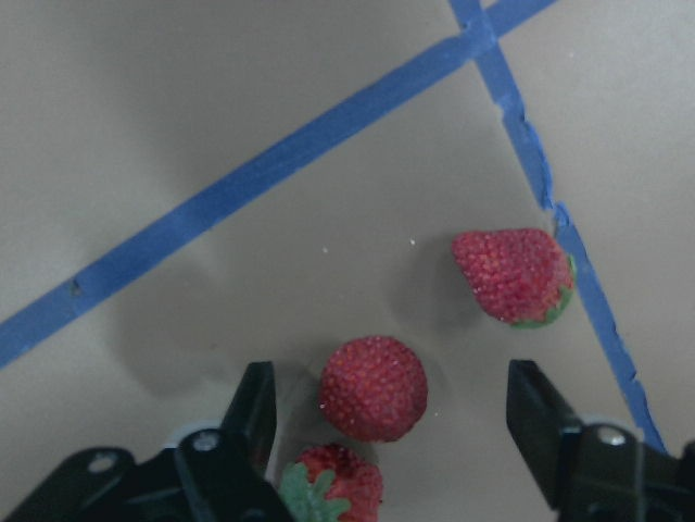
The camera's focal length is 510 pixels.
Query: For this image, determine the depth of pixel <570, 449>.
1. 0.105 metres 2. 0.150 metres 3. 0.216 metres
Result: 1.
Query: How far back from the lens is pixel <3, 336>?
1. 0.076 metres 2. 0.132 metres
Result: 2.
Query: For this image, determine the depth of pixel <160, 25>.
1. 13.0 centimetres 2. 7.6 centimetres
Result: 1.
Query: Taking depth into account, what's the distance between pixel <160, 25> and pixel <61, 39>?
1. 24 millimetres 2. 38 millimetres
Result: 1.
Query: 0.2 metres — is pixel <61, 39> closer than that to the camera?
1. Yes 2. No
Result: 1.
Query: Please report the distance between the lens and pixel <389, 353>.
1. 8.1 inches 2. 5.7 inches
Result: 2.
